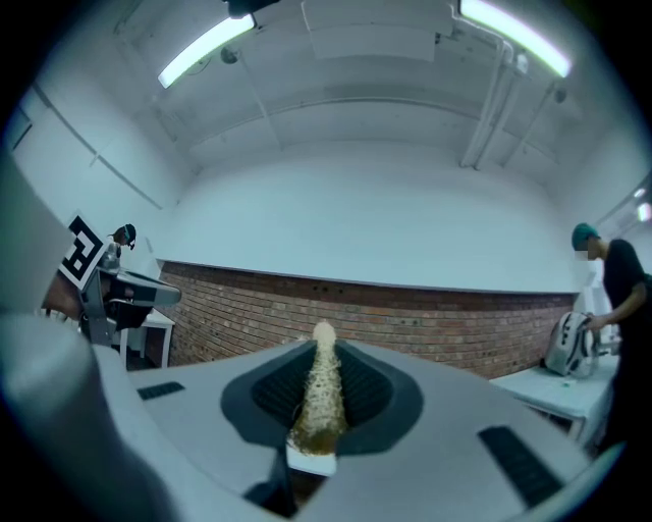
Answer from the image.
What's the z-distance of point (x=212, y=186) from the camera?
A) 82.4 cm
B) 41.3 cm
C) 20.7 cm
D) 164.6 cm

D)

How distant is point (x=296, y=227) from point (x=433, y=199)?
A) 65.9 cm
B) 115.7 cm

B)

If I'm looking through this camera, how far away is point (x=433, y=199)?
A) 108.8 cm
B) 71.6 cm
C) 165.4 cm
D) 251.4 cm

A)

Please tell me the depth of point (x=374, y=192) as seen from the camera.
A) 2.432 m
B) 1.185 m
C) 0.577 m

B)

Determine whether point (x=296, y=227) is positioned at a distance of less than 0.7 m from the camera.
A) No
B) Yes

A)

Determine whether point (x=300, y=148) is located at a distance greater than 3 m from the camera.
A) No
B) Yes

A)

